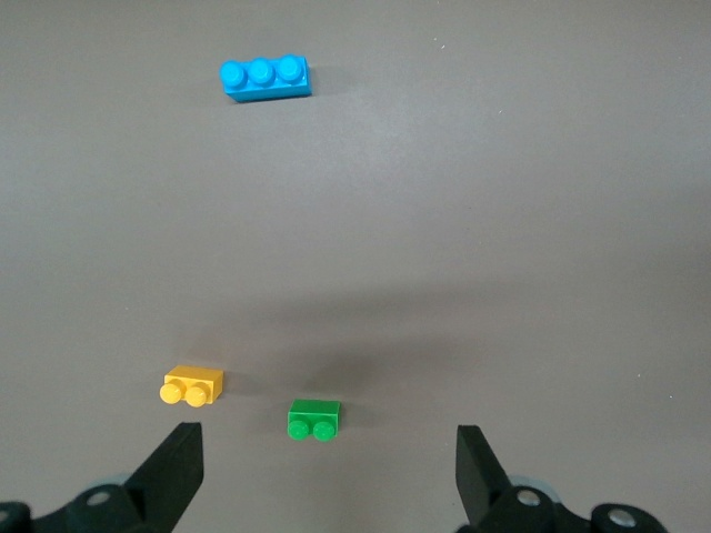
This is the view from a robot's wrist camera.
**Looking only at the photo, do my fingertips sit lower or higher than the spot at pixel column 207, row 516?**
The fingertips are higher in the photo.

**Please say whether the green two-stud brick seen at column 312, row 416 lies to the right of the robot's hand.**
No.

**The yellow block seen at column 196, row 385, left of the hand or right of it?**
That's left.

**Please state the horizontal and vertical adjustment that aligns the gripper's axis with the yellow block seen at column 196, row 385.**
Go 19 centimetres left and 11 centimetres down.

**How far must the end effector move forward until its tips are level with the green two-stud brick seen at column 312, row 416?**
About 36 centimetres, forward only.

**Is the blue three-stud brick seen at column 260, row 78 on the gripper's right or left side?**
The answer is left.

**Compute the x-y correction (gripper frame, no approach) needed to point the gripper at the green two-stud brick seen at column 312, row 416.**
Move 5 centimetres left and 15 centimetres down.

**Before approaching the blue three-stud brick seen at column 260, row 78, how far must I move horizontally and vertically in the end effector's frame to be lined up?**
It's 10 centimetres left and 24 centimetres up.

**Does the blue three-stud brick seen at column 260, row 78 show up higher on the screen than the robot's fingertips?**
Yes.

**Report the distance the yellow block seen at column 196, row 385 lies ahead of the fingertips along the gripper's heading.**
Approximately 36 centimetres.

